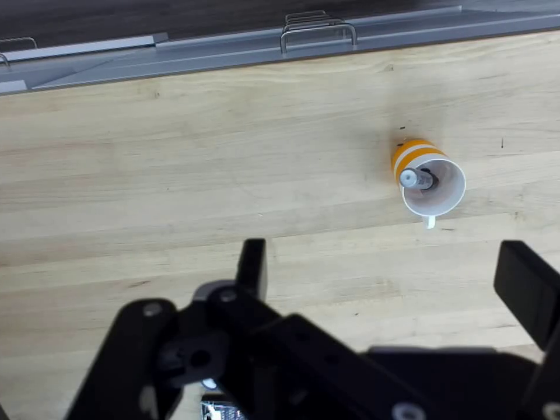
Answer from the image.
Along the camera's viewing axis, the cup at [443, 201] is 0.50 m out.
Along the camera's viewing axis, point [339, 330] is 0.68 m out.
The Euclidean distance from the cup at [443, 201] to point [500, 278] measures 0.37 m.
Seen from the camera, point [133, 20] lies at a depth of 1.36 m.
From where the picture was taken, point [500, 278] is about 0.16 m away.
The nearer to the camera, of point [81, 132] and point [74, 26], is point [81, 132].
